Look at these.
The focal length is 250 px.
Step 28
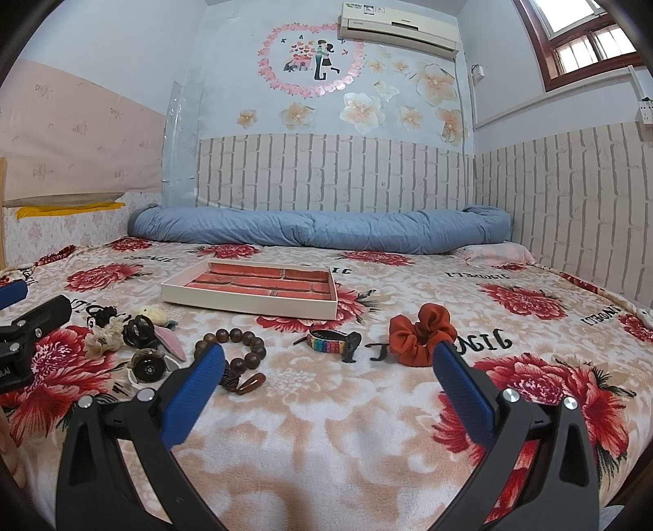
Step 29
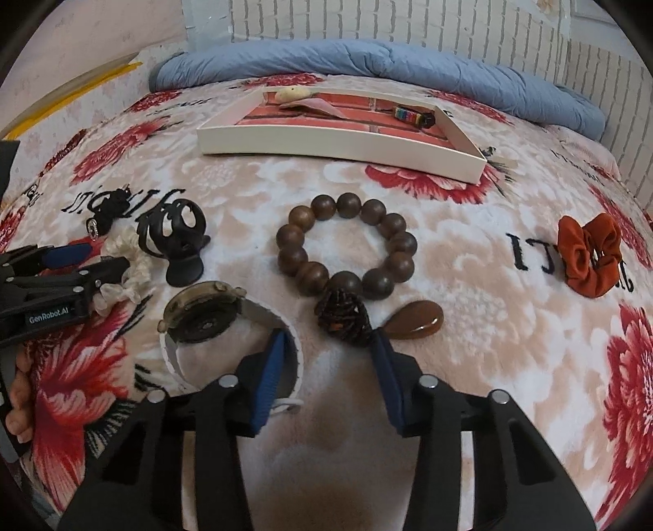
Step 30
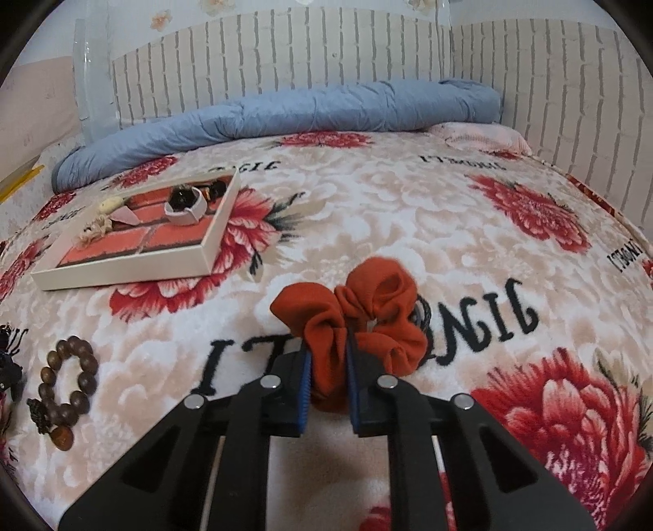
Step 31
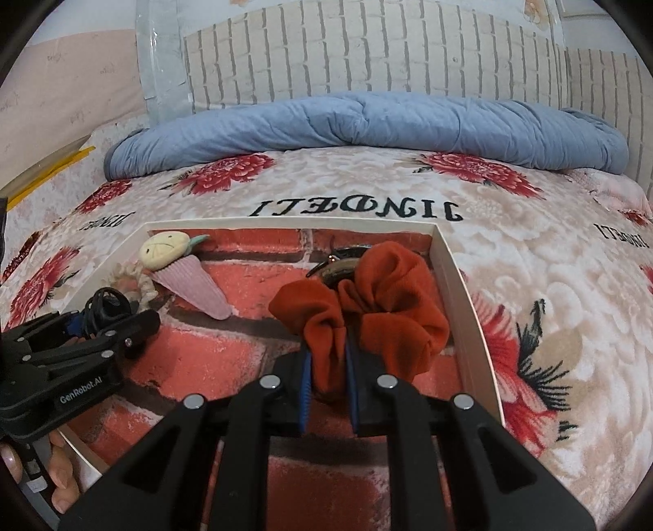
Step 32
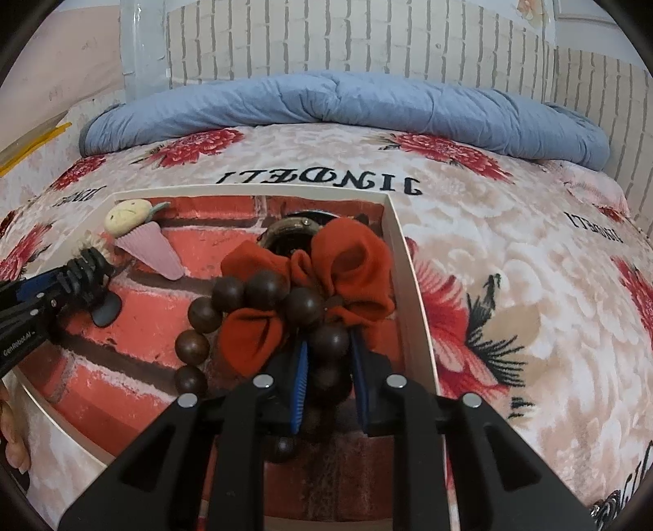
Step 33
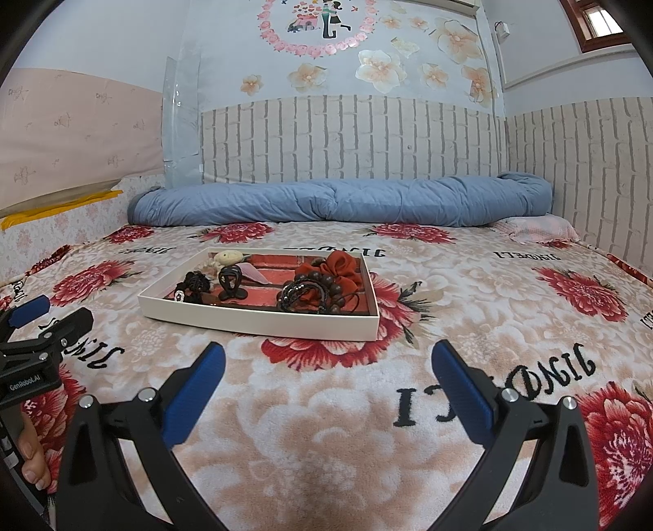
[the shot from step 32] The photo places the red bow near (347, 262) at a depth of 4.3 inches.
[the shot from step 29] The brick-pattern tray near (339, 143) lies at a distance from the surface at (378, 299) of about 6.8 inches.
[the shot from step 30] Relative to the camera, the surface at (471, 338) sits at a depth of 6.1 inches.
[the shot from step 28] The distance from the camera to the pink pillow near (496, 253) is 36.7 inches.
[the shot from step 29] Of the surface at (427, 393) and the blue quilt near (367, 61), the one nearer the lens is the surface at (427, 393).
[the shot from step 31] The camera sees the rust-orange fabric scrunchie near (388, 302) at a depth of 4.1 inches.
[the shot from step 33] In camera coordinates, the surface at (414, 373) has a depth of 8.9 inches.
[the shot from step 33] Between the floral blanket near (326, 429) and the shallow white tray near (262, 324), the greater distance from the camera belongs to the shallow white tray.
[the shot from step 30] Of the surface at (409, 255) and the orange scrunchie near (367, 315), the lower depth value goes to the orange scrunchie near (367, 315).
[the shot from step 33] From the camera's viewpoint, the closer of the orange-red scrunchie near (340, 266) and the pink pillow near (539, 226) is the orange-red scrunchie.
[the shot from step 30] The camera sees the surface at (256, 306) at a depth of 7.7 inches.
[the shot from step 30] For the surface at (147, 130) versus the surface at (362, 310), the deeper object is the surface at (147, 130).
